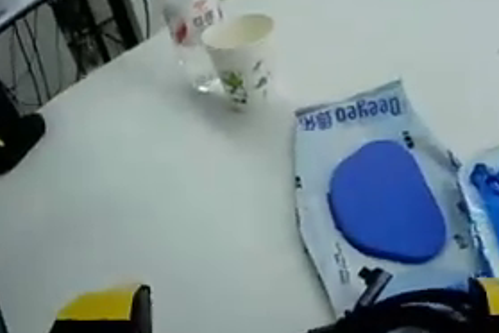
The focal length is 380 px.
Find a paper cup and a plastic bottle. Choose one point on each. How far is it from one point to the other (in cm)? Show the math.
Paper cup: pixel (251, 67), depth ≈ 33.8 cm
Plastic bottle: pixel (190, 4), depth ≈ 34.7 cm
Difference in the image plane ≈ 9.2 cm
Depth difference = 34.7 - 33.8 = 0.9 cm
Distance = √(difference in the image plane² + depth difference²) = √(9.2² + 0.9²) = 9.2 cm
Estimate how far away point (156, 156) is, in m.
0.345
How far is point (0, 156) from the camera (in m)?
0.358
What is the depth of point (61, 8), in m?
1.446
